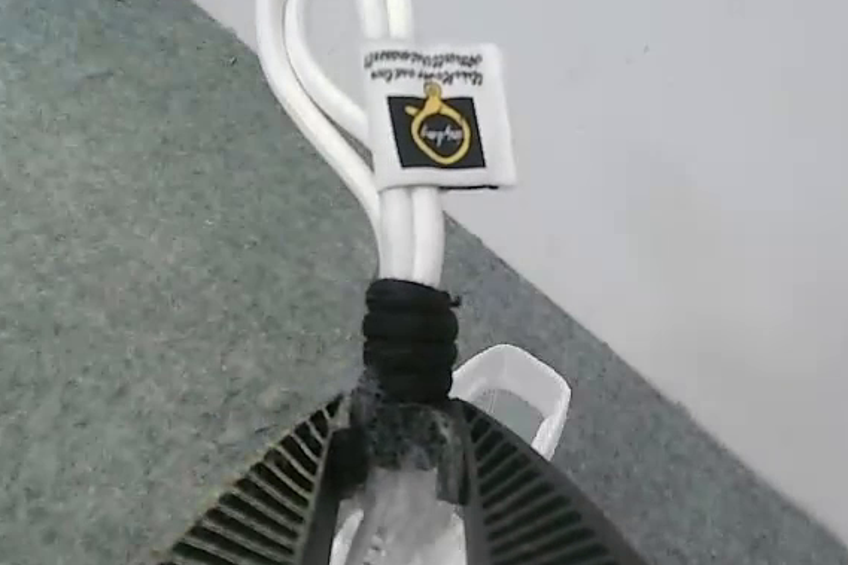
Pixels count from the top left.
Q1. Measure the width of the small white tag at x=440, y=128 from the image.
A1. To fit around the small white tag at x=440, y=128, the fingers should spread 26 mm.

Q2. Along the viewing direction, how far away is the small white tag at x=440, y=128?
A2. Relative to the camera, the small white tag at x=440, y=128 sits at a depth of 125 mm.

